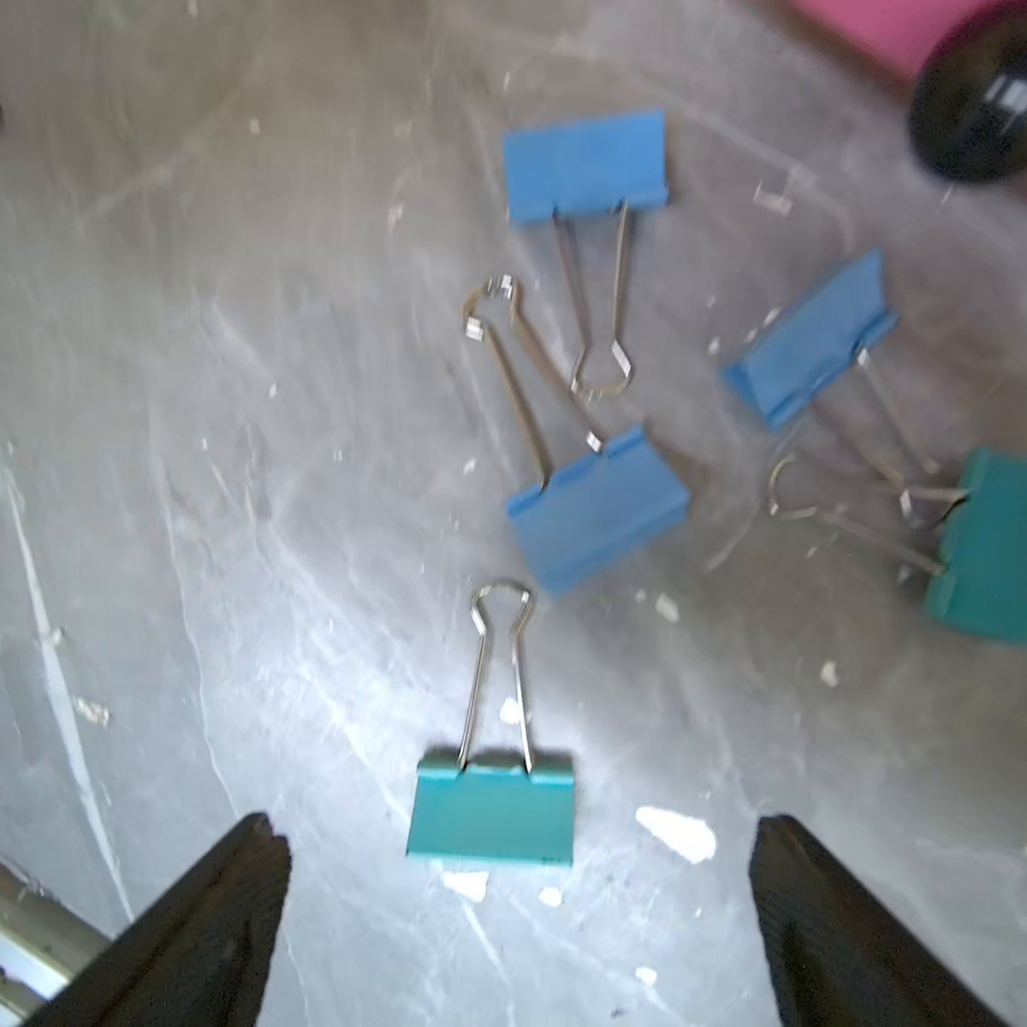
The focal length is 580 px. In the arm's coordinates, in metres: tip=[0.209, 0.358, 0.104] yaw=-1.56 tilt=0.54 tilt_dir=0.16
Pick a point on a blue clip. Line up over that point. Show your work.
Blue clip: at (843, 318)
Where the gripper would land: (536, 700)
Gap right in the image ≈ 0.095 m
Gap up in the image ≈ 0.115 m
Image right, in the arm's axes = (cos(yaw), sin(yaw)) = (cos(-1.56), sin(-1.56)) = (0.011, -1.000)
Image up, in the arm's axes = (-sin(yaw), cos(yaw)) = (1.000, 0.011)
Move = gap right × image right + gap up × image up = 0.095 × (0.011, -1.000) + 0.115 × (1.000, 0.011) = (0.116, -0.094) m
New position = tip + move = (0.209, 0.358) + (0.116, -0.094) = (0.325, 0.264) m
Length of the move = √(0.116² + (-0.094)²) = 0.149 m
Already lined up (within 0.02 m)? 0.149 ≥ 0.02, so no
